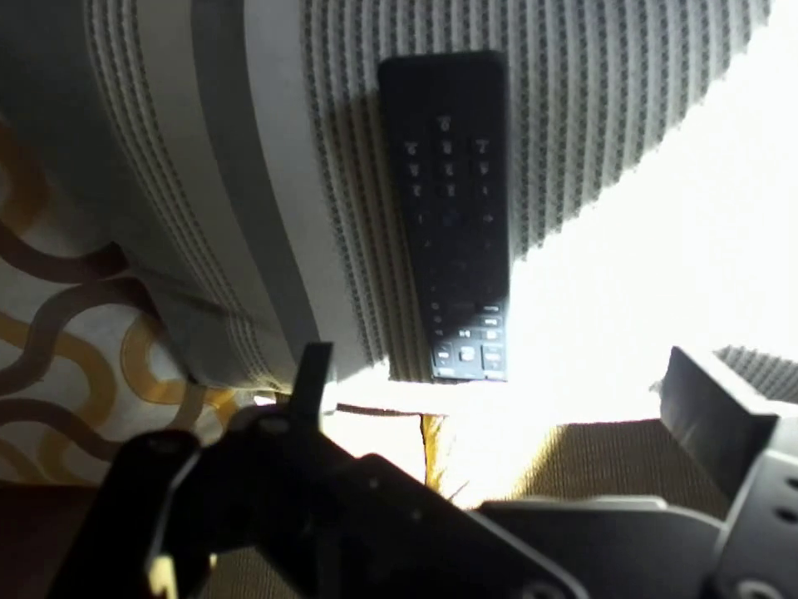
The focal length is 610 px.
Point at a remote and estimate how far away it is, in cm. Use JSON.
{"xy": [440, 88], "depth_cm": 21.0}
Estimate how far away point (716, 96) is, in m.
0.222
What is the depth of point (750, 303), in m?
0.278
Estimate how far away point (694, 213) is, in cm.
24.8
